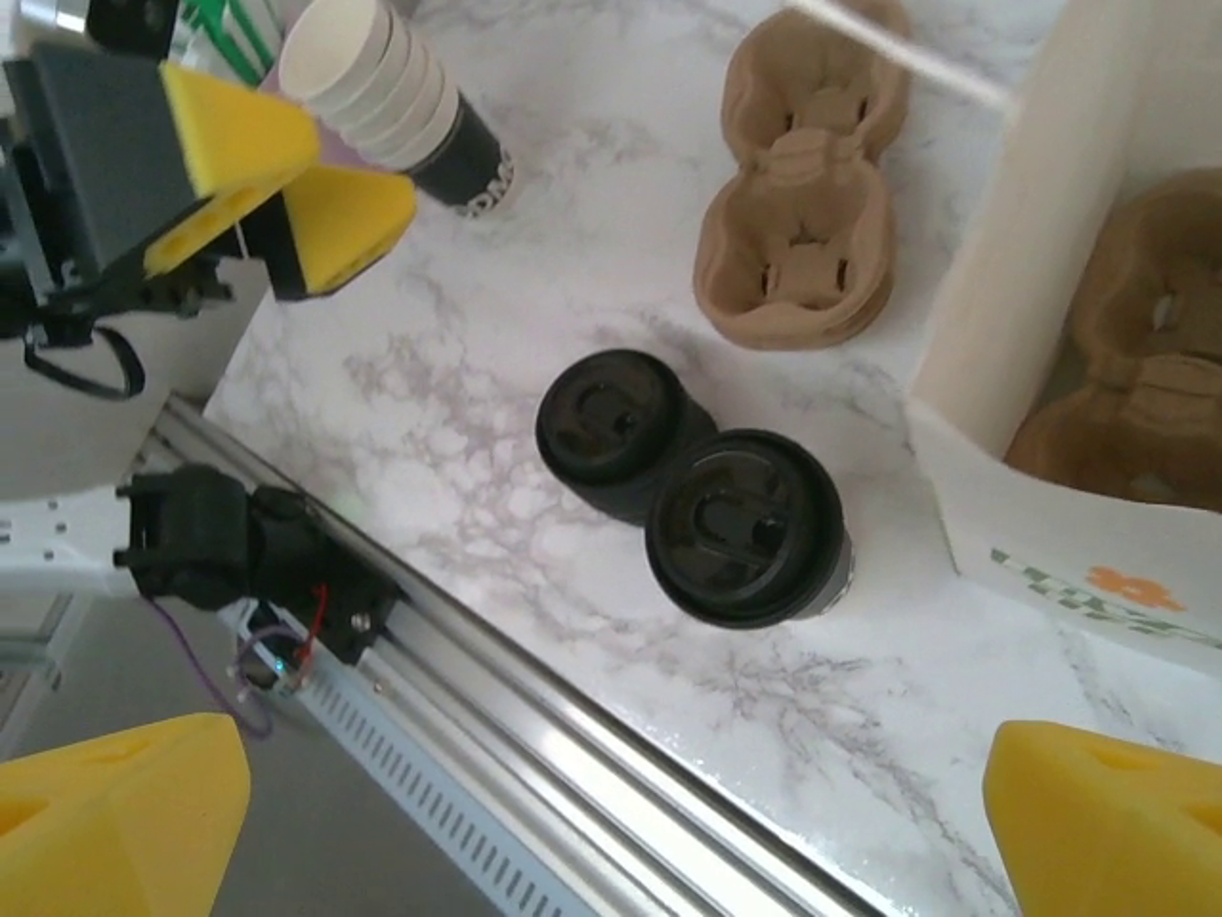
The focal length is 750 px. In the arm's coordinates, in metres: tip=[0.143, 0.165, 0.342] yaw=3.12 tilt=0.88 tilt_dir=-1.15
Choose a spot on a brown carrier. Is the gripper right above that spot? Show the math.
Brown carrier: at (1127, 383)
Where the gripper would land: (924, 736)
Offset right in the image ≈ 0.111 m
Offset up in the image ≈ 0.151 m
Image right, in the arm's axes = (cos(yaw), sin(yaw)) = (cos(3.12), sin(3.12)) = (-1.000, 0.022)
Image up, in the arm's axes = (-sin(yaw), cos(yaw)) = (-0.022, -1.000)
Move = offset right × image right + offset up × image up = 0.111 × (-1.000, 0.022) + 0.151 × (-0.022, -1.000) = (-0.114, -0.149) m
Goal = tip + move = (0.143, 0.165) + (-0.114, -0.149) = (0.029, 0.016) m
Length of the move = √((-0.114)² + (-0.149)²) = 0.188 m
Lined up (within 0.02 m)? 0.188 ≥ 0.02, so no
